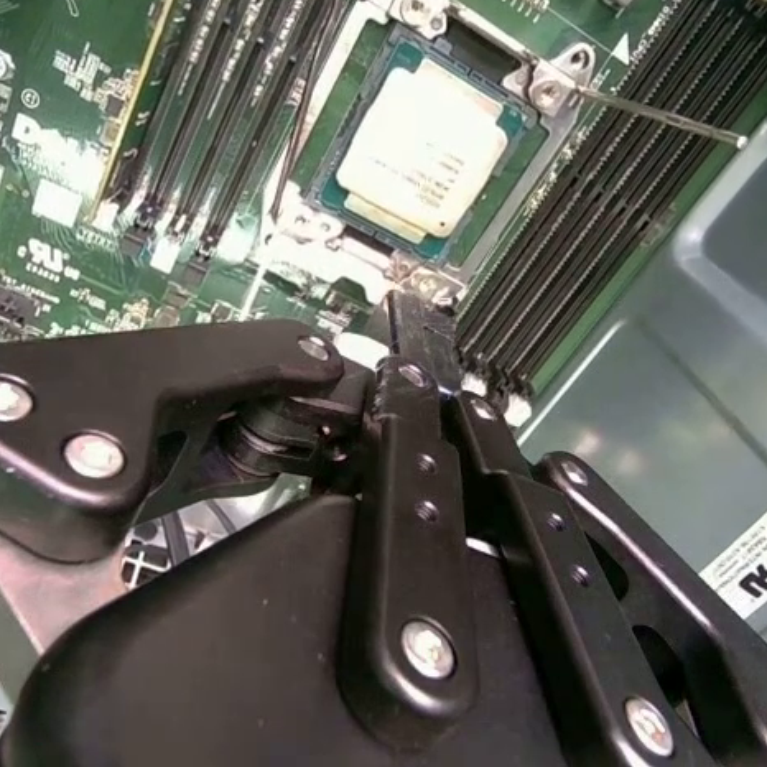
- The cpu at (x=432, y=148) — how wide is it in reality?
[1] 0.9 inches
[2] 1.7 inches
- [2]
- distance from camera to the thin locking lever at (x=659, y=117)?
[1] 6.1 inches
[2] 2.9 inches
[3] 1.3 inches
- [1]
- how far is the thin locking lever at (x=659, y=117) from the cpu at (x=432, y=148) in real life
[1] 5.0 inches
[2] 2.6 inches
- [2]
